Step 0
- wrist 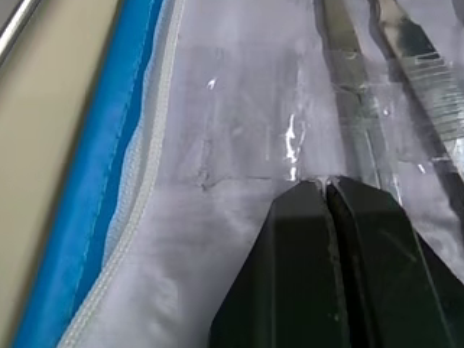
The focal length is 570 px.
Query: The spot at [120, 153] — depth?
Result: 110 mm
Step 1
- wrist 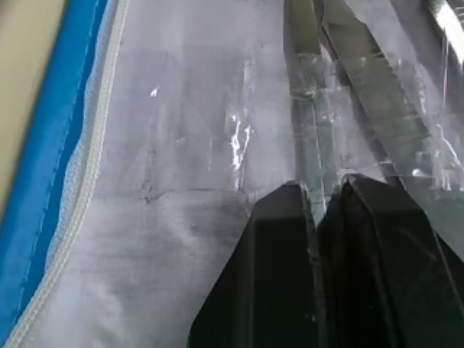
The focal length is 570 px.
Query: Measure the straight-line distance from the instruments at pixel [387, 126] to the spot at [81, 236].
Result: 62 mm
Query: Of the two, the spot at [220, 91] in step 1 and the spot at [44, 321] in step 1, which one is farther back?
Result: The spot at [220, 91] in step 1
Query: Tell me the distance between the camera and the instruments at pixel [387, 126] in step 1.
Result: 110 mm
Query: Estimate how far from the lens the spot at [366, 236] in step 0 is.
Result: 74 mm
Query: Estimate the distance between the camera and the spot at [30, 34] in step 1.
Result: 143 mm
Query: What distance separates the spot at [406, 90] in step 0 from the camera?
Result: 115 mm
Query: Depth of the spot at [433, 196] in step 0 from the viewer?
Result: 102 mm
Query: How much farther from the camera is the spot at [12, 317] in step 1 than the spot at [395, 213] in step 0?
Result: 22 mm
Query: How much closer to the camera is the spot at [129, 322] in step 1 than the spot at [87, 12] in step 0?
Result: 49 mm
